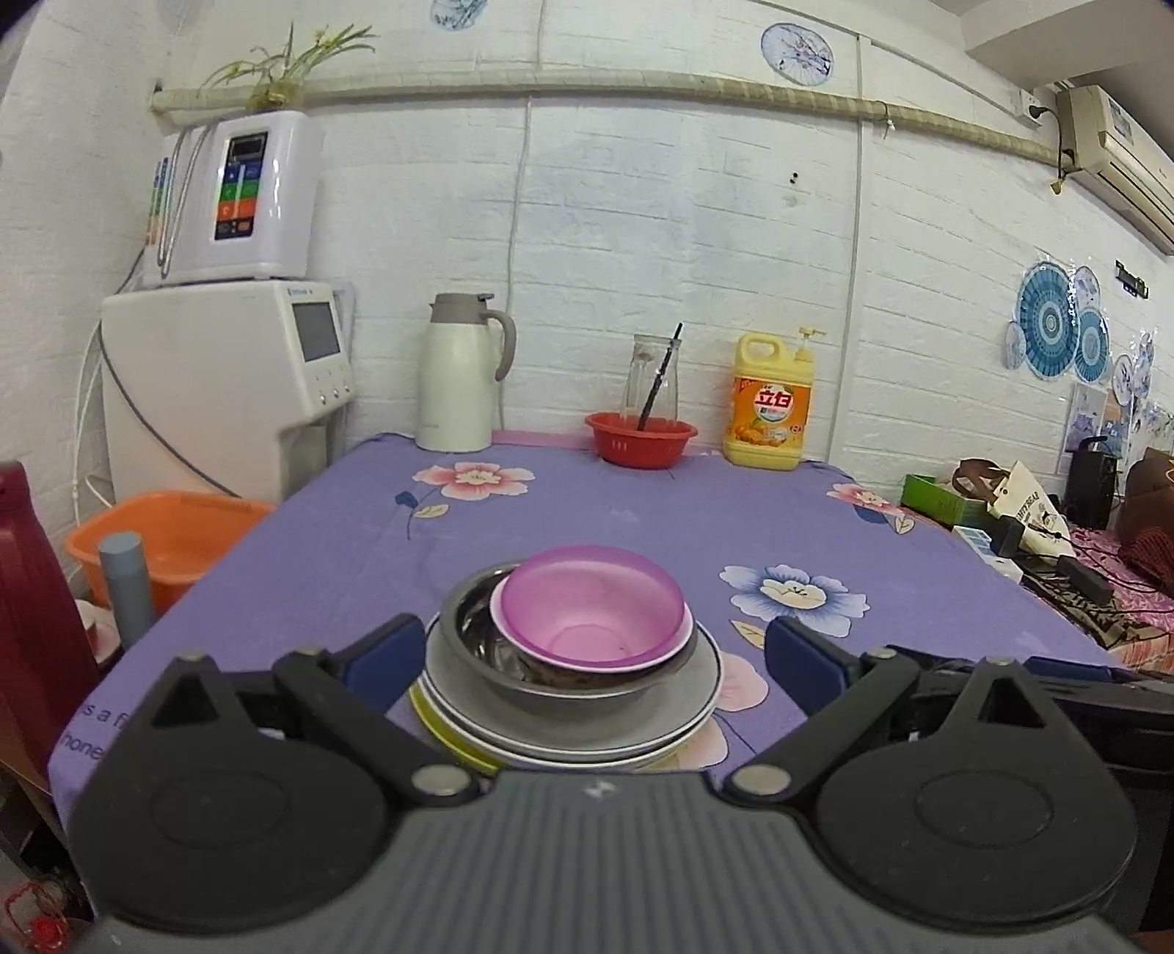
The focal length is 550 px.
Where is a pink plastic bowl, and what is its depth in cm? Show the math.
Location: (577, 607)
Edges: (490, 608), (686, 608)
Size in the image = 686 - 490 = 196 px
Actual size ~ 10.9 cm
Depth = focal length * actual size / size in the image = 550 * 10.9 / 196 = 30.6 cm
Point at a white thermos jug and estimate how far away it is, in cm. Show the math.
Location: (462, 372)
Edges: (420, 364), (501, 380)
Size in the image = sqrt((501 - 420)**2 + (380 - 364)**2) = 83 px
Actual size ~ 13.5 cm
Depth = focal length * actual size / size in the image = 550 * 13.5 / 83 = 89.5 cm
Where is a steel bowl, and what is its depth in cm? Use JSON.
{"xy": [467, 627], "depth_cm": 28.5}
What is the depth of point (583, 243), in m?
0.909
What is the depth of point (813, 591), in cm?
49.0
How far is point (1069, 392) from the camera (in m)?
1.105
